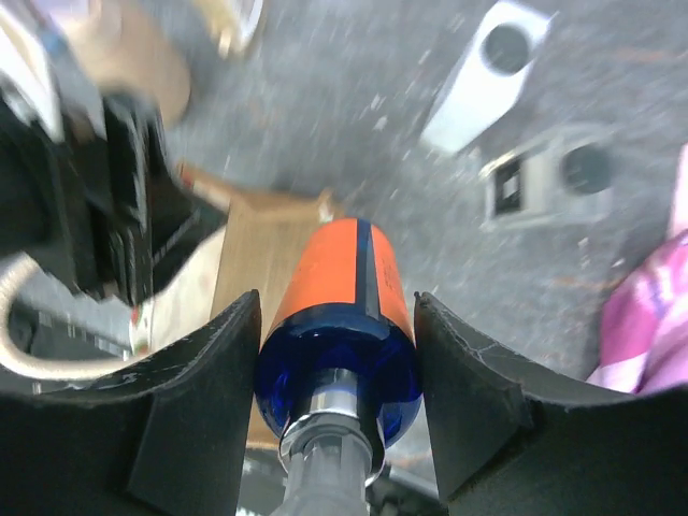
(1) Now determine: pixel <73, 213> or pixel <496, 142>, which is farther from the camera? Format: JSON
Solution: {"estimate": "pixel <496, 142>"}
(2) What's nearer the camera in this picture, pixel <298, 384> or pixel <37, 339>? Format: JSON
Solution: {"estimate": "pixel <298, 384>"}
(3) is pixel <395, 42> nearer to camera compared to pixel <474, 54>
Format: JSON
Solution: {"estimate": false}
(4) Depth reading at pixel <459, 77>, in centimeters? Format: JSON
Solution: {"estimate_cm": 31.6}
